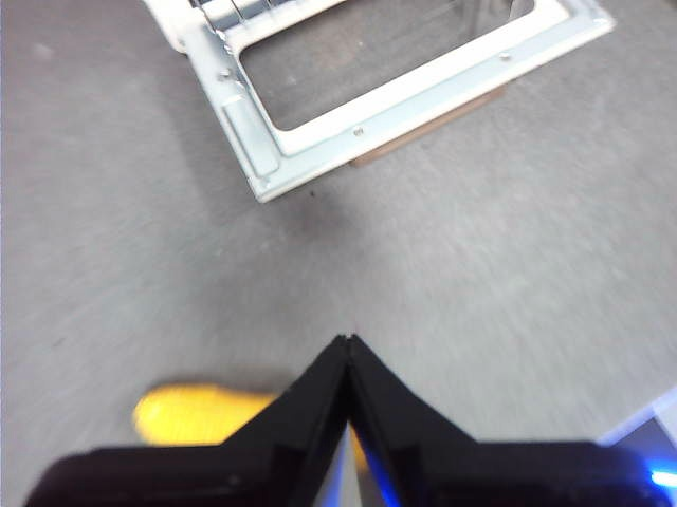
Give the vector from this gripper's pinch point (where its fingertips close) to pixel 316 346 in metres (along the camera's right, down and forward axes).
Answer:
(-0.022, 0.036, 0.218)

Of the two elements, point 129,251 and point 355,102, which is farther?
point 129,251

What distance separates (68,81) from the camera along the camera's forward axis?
16.17 inches

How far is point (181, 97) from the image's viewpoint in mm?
401

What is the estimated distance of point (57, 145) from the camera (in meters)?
0.394

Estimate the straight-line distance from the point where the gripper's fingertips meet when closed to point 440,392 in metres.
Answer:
0.225

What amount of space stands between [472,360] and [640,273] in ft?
0.448

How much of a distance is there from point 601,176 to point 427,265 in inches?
5.85

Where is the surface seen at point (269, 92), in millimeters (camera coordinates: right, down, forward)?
(-64, -134, 399)

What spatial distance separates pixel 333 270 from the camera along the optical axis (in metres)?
0.355

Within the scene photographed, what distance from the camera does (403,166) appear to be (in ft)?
1.229

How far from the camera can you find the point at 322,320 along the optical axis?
346 mm

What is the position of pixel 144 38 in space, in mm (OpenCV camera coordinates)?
(-176, -188, 420)

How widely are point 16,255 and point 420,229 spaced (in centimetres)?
31.0

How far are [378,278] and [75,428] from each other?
235 millimetres

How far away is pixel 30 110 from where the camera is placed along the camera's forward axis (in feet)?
1.329

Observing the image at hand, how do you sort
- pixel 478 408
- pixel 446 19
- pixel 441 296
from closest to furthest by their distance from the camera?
1. pixel 478 408
2. pixel 441 296
3. pixel 446 19

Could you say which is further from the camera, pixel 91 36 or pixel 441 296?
pixel 91 36

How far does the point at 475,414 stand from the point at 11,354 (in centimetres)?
33.3

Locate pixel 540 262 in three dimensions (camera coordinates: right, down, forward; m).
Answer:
(0.140, 0.006, 0.349)

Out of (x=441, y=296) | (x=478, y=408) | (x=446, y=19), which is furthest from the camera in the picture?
(x=446, y=19)

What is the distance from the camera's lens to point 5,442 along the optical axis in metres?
0.334

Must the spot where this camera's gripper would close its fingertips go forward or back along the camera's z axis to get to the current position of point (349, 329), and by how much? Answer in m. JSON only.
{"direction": "forward", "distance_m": 0.220}

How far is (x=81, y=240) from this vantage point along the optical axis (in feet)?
1.218

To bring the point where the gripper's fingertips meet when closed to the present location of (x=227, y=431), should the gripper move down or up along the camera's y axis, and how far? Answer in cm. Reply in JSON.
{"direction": "down", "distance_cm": 8.2}

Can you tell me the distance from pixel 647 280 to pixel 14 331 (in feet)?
1.508

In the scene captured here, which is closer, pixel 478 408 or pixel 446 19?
pixel 478 408
